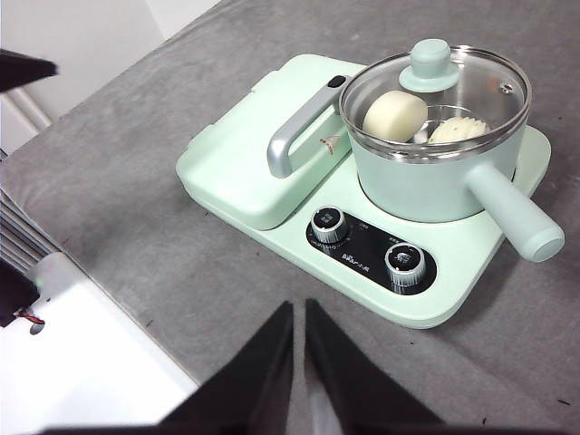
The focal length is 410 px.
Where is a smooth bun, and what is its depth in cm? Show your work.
Location: (395, 114)
Opposite edges: (370, 105), (421, 128)
Apparent size = sqrt((421 - 370)^2 + (128 - 105)^2) = 56 px
Real size: about 5.6 cm
Distance from the camera = focal length * real size / apparent size = 410 * 5.6 / 56 = 41.0 cm
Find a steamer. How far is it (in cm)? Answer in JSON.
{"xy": [436, 180], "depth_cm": 33.7}
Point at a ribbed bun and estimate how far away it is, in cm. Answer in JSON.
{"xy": [460, 130], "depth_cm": 35.9}
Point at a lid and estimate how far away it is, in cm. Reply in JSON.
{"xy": [436, 85], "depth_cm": 33.8}
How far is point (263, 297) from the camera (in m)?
0.440
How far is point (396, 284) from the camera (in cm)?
35.0
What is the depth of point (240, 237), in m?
0.501
